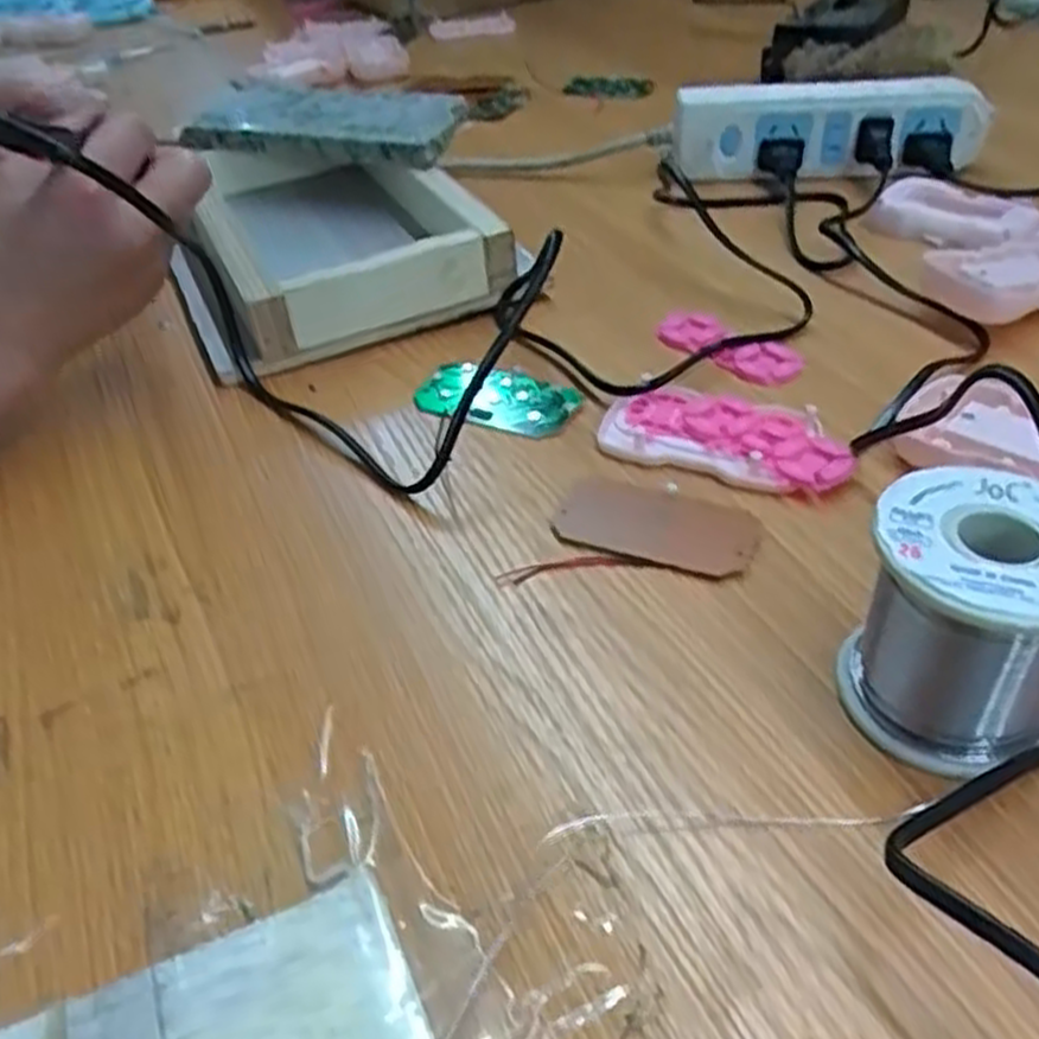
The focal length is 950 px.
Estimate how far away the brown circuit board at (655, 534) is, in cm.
35.8
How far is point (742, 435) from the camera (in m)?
0.388
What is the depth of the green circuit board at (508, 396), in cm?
43.2
